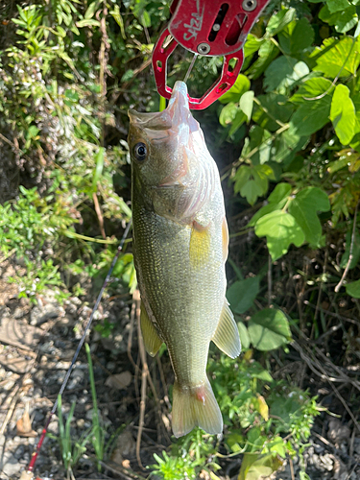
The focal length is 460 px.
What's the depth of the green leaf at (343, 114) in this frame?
It's roughly 465 mm from the lens.
